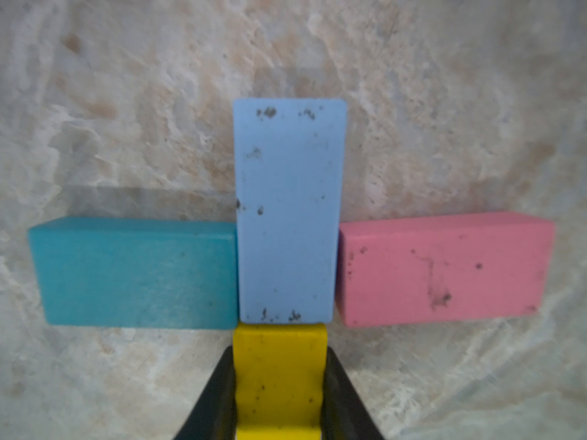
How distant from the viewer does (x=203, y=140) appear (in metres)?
0.08

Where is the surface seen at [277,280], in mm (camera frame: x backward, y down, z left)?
(-74, 17, 5)

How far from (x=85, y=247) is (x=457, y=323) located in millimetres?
131

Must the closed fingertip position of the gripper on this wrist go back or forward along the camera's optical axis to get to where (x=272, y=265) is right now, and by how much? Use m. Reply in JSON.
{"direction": "back", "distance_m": 0.022}

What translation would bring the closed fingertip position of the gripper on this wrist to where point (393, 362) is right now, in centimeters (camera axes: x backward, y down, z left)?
(-0.6, 0.3, -4.4)

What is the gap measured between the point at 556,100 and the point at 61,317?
0.546ft

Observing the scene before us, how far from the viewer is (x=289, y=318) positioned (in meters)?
0.08

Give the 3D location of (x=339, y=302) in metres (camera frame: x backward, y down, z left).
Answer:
(-0.083, 0.026, -0.015)

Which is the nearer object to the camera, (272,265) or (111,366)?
(272,265)

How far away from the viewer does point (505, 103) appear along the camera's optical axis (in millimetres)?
81

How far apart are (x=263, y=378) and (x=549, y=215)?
111 mm

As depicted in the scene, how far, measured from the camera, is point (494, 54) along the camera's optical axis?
77mm

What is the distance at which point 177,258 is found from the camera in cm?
7.0

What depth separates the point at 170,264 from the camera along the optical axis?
0.07 metres

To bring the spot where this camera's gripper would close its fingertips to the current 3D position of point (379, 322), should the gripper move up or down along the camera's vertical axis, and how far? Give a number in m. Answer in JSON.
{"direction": "up", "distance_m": 0.021}

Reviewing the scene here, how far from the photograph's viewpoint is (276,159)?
0.216 ft

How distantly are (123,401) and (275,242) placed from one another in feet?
0.31

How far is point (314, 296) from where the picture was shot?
76 millimetres

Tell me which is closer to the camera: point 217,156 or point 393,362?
point 217,156

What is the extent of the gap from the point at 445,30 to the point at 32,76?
123mm

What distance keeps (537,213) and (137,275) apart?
0.13 meters

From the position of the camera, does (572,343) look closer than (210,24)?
No

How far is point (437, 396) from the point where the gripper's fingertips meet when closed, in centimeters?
6.8

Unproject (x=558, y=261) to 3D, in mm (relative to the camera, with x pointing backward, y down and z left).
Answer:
(-95, 14, -97)

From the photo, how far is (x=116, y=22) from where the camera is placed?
68mm
